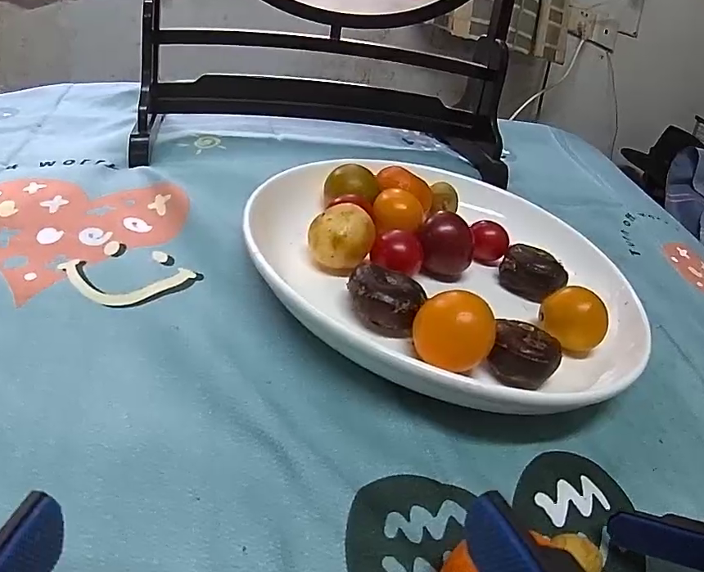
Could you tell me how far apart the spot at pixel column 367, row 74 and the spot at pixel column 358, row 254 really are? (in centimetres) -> Approx. 91.8 cm
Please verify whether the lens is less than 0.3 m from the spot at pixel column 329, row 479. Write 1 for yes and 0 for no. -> 1
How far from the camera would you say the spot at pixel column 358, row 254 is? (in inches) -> Approx. 11.0 in
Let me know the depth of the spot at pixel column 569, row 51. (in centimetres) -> Approx. 111.6 cm
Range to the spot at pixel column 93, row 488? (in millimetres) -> Approx. 153 mm
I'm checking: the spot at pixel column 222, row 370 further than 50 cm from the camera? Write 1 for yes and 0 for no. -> 0
